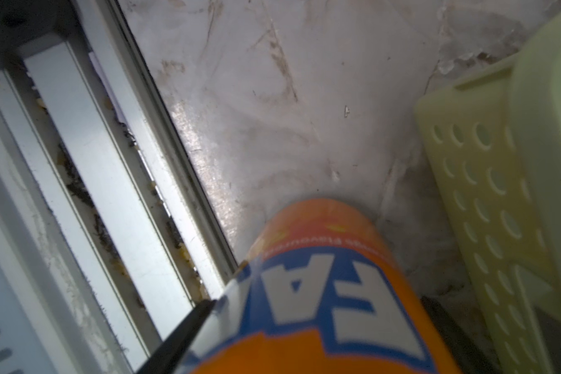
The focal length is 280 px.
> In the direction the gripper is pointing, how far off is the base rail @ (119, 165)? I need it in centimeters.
5.5 centimeters forward.
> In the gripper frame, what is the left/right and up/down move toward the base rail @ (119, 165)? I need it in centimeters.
The gripper should go 9.7 centimeters to the left and 2.3 centimeters up.
